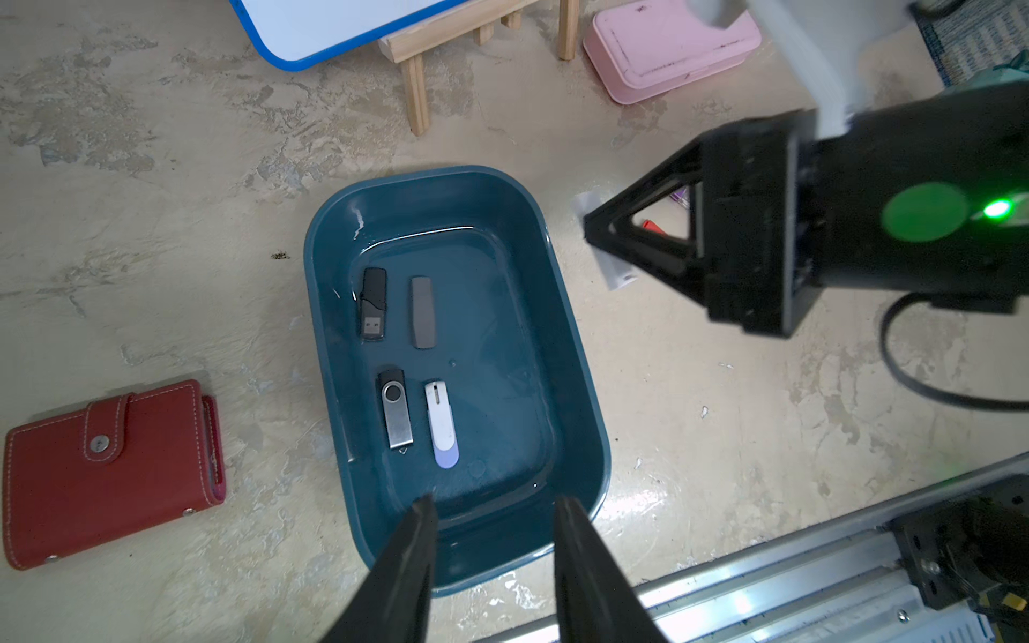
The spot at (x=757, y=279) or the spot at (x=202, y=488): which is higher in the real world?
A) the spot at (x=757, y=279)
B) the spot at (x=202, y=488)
A) the spot at (x=757, y=279)

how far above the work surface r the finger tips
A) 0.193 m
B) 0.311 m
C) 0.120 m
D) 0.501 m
A) 0.193 m

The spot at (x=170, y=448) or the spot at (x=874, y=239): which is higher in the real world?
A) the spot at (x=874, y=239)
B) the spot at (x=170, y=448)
A) the spot at (x=874, y=239)

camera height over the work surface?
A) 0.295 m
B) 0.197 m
A) 0.295 m

